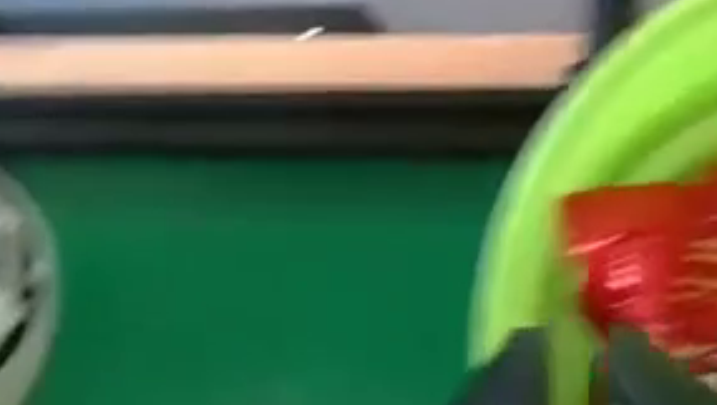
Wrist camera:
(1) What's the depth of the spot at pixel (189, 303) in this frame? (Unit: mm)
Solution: Roughly 292 millimeters from the viewpoint.
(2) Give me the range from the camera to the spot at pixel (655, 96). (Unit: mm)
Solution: Its depth is about 162 millimeters.
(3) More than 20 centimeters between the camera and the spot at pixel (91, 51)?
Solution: Yes
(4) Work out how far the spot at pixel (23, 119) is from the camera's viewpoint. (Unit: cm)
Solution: The depth is 31.2 centimeters.
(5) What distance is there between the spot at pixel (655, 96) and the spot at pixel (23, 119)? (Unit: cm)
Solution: That's roughly 23.2 centimeters.
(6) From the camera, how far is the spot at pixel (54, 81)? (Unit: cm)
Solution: Roughly 30.7 centimeters from the viewpoint.
